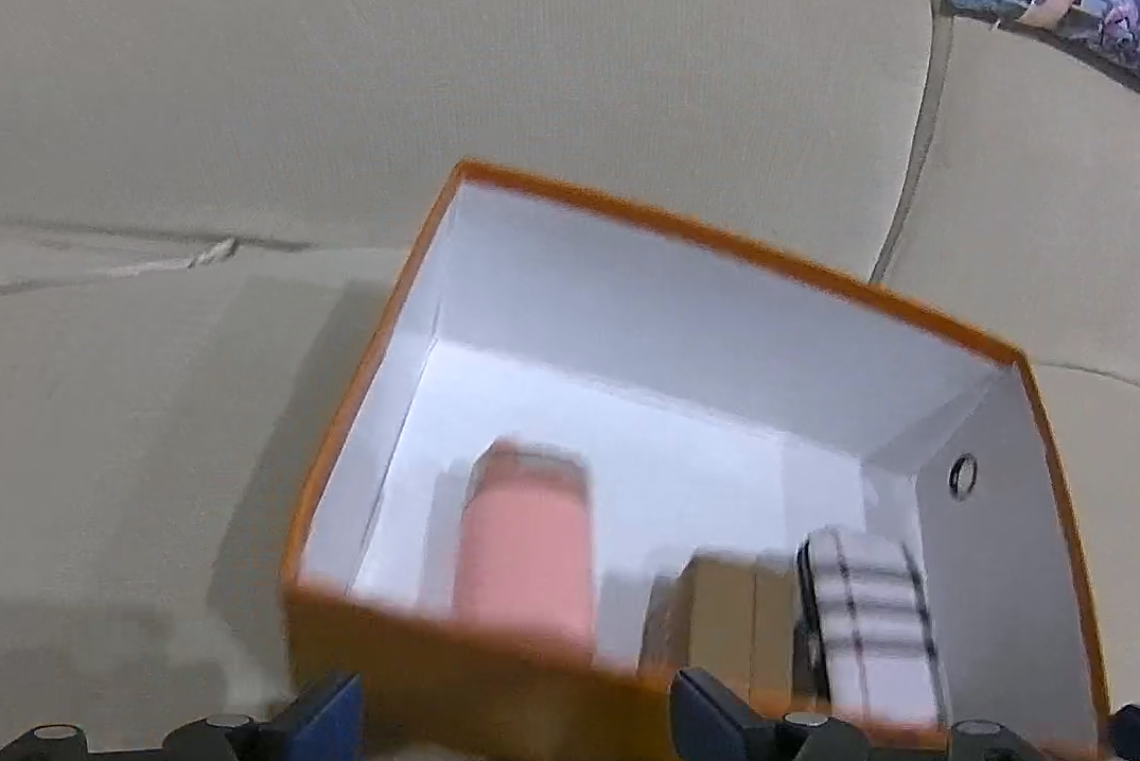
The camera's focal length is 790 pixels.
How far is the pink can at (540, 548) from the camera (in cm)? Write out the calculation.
Physical size: about 5.2 cm
Opposite edges: (458, 539), (593, 554)
Size in pixels = sqrt((593 - 458)^2 + (554 - 539)^2) = 136 px
Depth = focal length * physical size / size in pixels = 790 * 5.2 / 136 = 30.2 cm
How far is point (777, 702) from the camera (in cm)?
26.2
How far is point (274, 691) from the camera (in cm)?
30.0
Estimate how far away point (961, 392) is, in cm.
36.2
